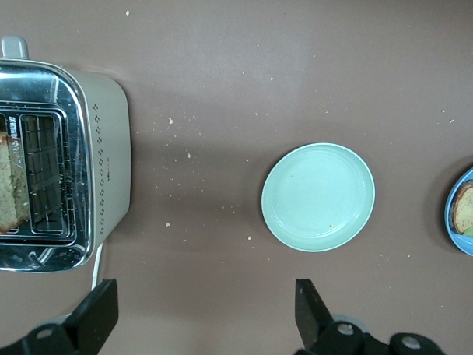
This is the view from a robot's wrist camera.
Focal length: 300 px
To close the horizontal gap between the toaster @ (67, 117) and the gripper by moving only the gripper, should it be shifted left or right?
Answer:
left
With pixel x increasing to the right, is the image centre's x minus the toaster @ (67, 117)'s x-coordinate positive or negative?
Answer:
positive
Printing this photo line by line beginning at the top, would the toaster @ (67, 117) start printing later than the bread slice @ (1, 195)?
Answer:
no
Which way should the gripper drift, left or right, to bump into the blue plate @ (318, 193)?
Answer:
right
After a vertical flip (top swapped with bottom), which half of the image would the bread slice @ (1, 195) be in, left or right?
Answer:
left
